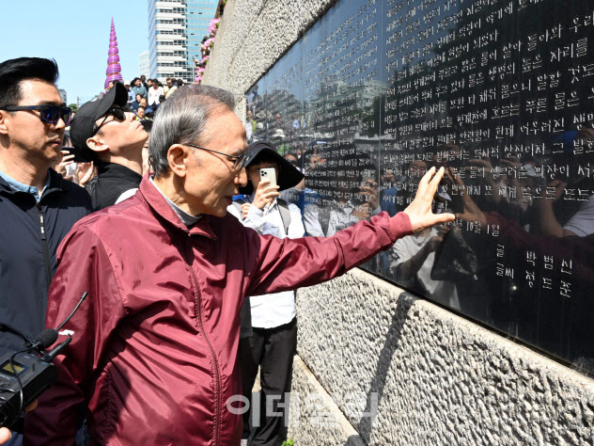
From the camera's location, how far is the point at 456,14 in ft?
6.68

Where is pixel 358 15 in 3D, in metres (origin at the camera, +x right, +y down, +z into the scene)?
(0.33, -1.11, 3.05)

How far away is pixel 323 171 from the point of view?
150 inches

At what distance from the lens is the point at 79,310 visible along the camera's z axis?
1623 mm

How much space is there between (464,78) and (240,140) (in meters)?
0.82

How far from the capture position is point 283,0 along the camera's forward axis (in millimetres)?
4853

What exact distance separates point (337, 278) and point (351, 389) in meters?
0.67

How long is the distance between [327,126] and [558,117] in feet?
7.35

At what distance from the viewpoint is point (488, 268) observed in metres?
1.85

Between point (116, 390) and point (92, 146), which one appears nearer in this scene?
point (116, 390)

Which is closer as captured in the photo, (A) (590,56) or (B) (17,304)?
(A) (590,56)

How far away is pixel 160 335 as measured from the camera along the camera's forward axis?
1.67 metres

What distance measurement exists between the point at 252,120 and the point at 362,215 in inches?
170

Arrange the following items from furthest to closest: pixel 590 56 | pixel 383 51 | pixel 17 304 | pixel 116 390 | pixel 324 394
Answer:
pixel 324 394
pixel 383 51
pixel 17 304
pixel 116 390
pixel 590 56

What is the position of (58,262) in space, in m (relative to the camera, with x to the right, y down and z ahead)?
(-0.75, 0.12, 1.79)

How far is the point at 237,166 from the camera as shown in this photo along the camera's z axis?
5.98 ft

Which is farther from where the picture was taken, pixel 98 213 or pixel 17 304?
pixel 17 304

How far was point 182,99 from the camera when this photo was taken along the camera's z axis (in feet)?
5.91

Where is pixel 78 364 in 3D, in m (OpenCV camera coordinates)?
(-0.64, 0.41, 1.67)

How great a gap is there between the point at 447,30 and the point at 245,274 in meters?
1.17

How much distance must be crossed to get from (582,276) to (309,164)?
2893 mm

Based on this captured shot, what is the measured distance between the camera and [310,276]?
2140 mm

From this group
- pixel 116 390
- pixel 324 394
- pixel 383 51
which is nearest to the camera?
pixel 116 390
